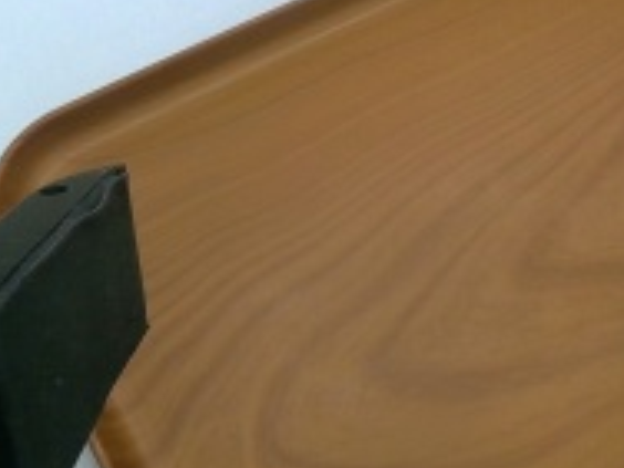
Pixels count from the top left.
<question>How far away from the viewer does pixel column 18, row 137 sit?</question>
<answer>22.9 cm.</answer>
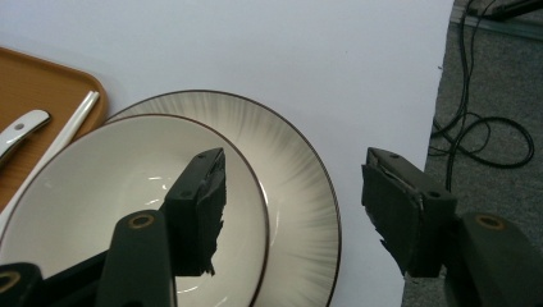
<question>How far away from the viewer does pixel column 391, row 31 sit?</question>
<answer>24.0 cm.</answer>
